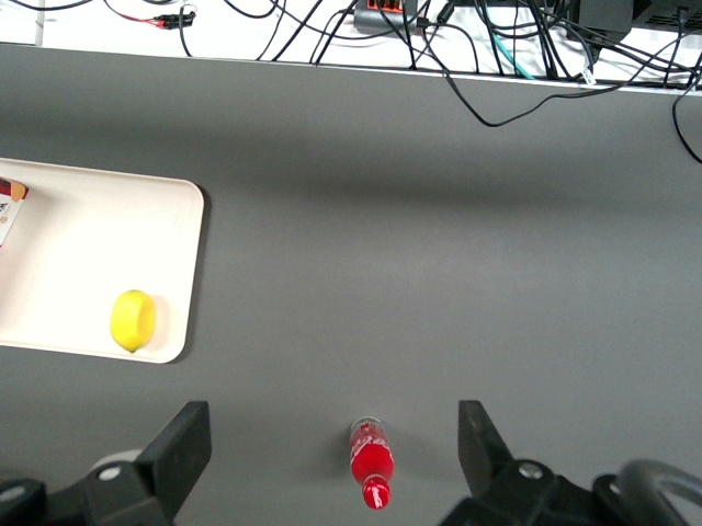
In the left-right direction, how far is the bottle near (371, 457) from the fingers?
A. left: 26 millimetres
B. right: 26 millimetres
B
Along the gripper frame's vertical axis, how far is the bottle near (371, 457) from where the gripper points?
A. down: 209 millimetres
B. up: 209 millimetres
A
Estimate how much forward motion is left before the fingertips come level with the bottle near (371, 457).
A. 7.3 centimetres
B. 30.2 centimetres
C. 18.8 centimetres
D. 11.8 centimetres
B
